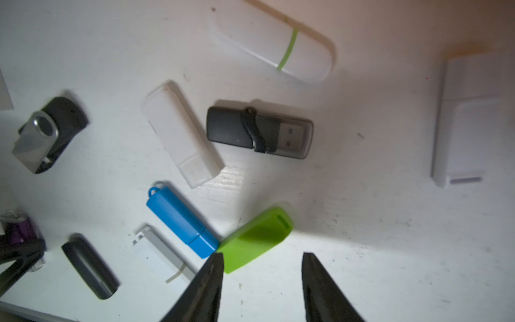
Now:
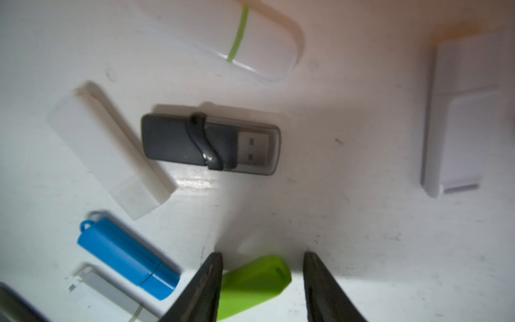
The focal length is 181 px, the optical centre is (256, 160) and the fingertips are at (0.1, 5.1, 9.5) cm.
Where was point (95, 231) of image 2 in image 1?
[160, 196]
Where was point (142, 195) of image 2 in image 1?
[201, 169]
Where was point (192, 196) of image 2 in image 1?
[236, 174]
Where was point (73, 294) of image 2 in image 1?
[135, 247]
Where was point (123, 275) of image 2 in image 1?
[176, 235]
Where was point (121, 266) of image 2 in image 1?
[176, 226]
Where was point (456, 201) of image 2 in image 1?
[461, 193]
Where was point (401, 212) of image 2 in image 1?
[411, 199]
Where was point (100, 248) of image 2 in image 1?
[162, 211]
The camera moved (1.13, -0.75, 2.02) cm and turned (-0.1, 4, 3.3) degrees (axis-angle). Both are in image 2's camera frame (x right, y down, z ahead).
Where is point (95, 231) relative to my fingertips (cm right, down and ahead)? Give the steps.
Same point in image 1: (160, 196)
Lens distortion: small
Corrected for the turn = (160, 196) rotated by (0.1, -4, -3.3) degrees = (146, 203)
Parallax in x = 146 - 95 = 51 px
Pixels from centre = 146 - 256 = -110 px
Depth = (focal length · move right - pixels from centre · move ahead) / parallax = (181 · 1.13 - (-110) · 2.02) / 51 = (204.53 - (-222.2)) / 51 = 426.73 / 51 = 8.4 cm
Right of the camera ≈ -7.5 cm
Down from the camera ≈ 3.1 cm
Offset = (right, down, depth) - fingertips = (-7.5, 3.1, 8.4) - (0.1, 5.1, 9.5) = (-7.6, -2.0, -1.1) cm
Between the fingers? no
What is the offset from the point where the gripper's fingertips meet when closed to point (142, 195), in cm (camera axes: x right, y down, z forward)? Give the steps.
Same point in image 1: (201, 169)
Lens distortion: small
Corrected for the turn = (201, 169) rotated by (0.1, -4, -3.3) degrees = (188, 172)
Parallax in x = 188 - 142 = 46 px
Pixels from centre = 188 - 256 = -68 px
Depth = (focal length · move right - pixels from centre · move ahead) / parallax = (181 · 1.13 - (-68) · 2.02) / 46 = (204.53 - (-137.36)) / 46 = 341.89 / 46 = 7.4 cm
Right of the camera = (x - centre x) · depth / focal length = (142 - 256) · 7.4 / 181 = -4.7 cm
Down from the camera = (y - centre y) · depth / focal length = (195 - 160) · 7.4 / 181 = 1.4 cm
Offset = (right, down, depth) - fingertips = (-4.7, 1.4, 7.4) - (0.1, 5.1, 9.5) = (-4.8, -3.7, -2.1) cm
Between the fingers? no
